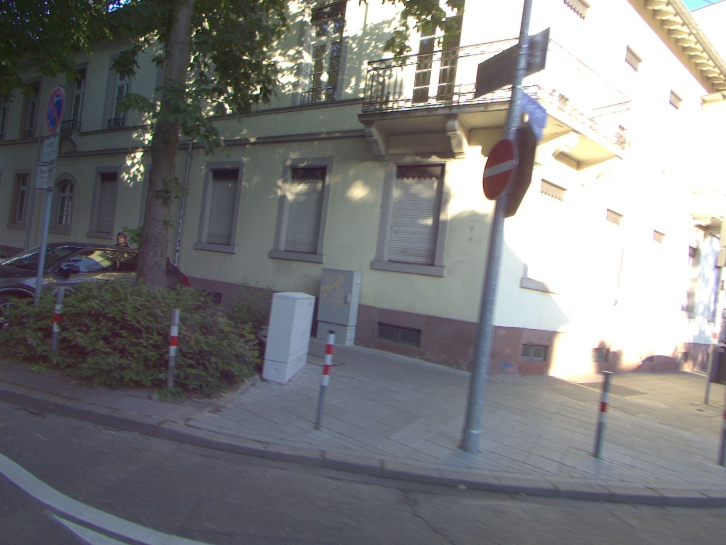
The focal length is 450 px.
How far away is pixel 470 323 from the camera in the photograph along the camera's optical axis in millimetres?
8044

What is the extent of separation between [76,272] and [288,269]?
434cm

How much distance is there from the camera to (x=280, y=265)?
1035cm

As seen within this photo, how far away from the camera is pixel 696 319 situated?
47.6 ft

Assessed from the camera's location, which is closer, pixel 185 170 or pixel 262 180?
pixel 262 180

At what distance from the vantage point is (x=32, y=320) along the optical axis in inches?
203

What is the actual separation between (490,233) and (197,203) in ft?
25.8

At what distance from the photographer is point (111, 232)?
45.4 ft

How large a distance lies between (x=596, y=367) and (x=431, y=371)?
500 centimetres

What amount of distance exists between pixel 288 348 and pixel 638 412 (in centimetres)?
559

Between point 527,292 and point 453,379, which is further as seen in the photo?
point 527,292

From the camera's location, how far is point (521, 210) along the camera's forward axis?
436 centimetres

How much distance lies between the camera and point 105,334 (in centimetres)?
490

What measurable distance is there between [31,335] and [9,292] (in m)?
1.57

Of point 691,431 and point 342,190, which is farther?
point 342,190

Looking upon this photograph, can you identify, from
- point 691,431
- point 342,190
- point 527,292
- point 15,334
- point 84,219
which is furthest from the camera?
point 84,219

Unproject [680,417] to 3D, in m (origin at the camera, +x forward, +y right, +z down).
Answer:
(7.27, 5.06, 2.22)

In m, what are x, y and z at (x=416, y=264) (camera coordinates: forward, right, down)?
(8.82, 1.04, -0.14)

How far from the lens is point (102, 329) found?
16.0ft

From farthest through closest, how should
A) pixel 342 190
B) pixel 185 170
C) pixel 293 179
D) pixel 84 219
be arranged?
1. pixel 84 219
2. pixel 185 170
3. pixel 293 179
4. pixel 342 190

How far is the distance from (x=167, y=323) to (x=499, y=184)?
4.03 metres

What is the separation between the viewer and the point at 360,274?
927 cm

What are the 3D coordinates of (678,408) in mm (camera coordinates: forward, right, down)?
(7933, 5468, 2272)
